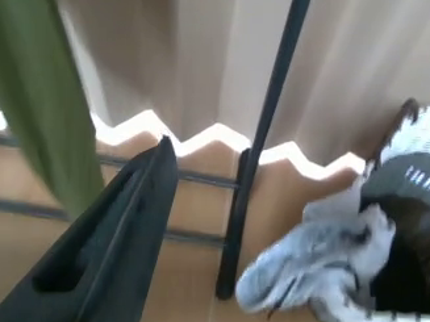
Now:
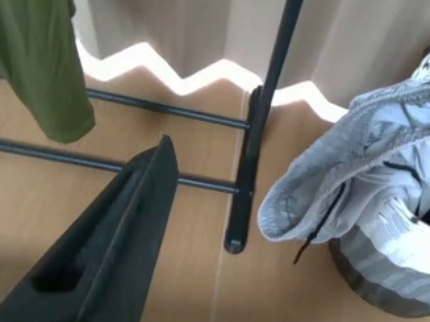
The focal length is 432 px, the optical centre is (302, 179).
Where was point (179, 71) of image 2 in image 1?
[178, 135]
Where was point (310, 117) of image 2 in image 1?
[293, 174]
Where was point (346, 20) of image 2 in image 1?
[319, 99]
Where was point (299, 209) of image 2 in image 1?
[265, 289]
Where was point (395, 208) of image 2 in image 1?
[333, 294]
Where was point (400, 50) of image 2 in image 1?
[366, 122]
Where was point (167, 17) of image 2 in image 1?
[167, 96]
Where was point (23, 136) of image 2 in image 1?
[46, 199]
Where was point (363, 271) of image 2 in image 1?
out of view
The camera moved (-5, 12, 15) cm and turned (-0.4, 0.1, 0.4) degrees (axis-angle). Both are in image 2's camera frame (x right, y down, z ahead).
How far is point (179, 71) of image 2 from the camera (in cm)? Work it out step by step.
Match in image 1: (178, 135)
Lens distortion: small
With the camera's turn undone = (178, 135) rotated by (0.4, -0.1, -0.4) degrees = (177, 133)
Parallax in y = 133 - 71 = 62 px
Pixels from centre = 133 - 179 = -46 px
Depth = (focal length * move down - pixels from centre * move ahead) / parallax = (432 * 12 - (-46) * 15) / 62 = (5184 - (-690)) / 62 = 5874 / 62 = 94.7 cm
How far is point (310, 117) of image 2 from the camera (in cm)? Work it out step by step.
Match in image 1: (293, 174)
Lens distortion: small
With the camera's turn undone = (293, 174) rotated by (0.4, -0.1, -0.4) degrees = (292, 171)
Parallax in y = 171 - 117 = 54 px
Pixels from centre = 171 - 179 = -8 px
Depth = (focal length * move down - pixels from centre * move ahead) / parallax = (432 * 12 - (-8) * 15) / 54 = (5184 - (-120)) / 54 = 5304 / 54 = 98.2 cm
